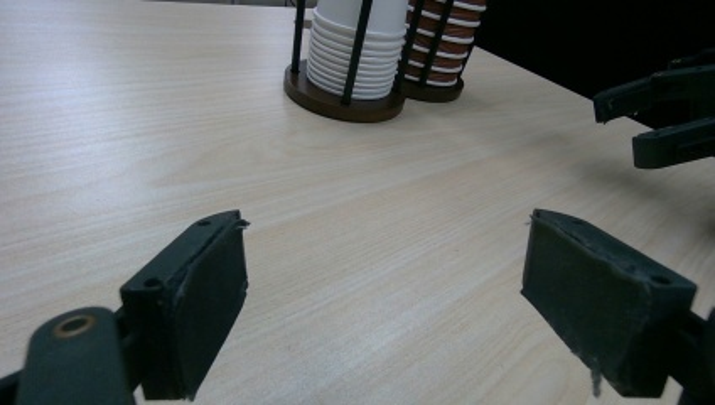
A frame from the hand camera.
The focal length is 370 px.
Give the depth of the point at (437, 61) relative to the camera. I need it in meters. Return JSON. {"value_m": 0.335}
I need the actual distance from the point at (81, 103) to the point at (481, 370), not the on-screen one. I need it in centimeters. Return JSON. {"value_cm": 27.4}
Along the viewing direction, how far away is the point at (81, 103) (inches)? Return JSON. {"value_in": 9.1}
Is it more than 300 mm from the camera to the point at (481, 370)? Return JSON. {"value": false}
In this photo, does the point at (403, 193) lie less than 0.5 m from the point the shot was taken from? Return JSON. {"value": true}
